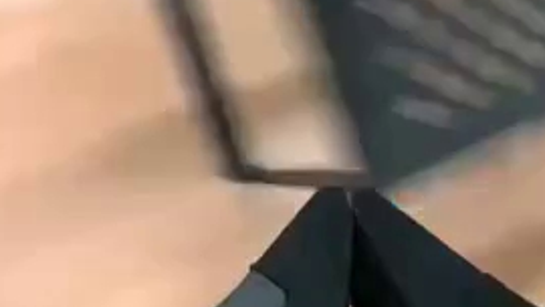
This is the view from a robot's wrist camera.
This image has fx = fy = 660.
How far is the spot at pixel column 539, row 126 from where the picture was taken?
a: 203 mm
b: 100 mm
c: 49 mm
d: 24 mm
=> a
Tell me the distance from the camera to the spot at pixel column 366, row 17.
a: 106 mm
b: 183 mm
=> b
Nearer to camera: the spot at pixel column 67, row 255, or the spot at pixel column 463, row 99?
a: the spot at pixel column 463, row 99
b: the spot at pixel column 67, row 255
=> a
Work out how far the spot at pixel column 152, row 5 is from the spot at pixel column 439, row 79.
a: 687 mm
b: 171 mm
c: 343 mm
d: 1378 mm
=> b
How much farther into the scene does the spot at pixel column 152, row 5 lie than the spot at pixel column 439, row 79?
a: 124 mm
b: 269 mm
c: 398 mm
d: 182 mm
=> a
